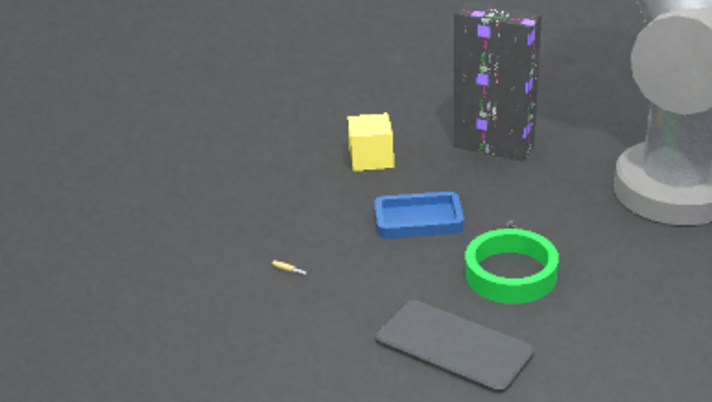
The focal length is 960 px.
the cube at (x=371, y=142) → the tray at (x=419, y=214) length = 120 mm
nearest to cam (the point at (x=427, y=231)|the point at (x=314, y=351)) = the point at (x=314, y=351)
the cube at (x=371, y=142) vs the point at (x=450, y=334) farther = the cube at (x=371, y=142)
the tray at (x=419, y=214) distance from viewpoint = 1075 mm
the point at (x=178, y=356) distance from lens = 911 mm
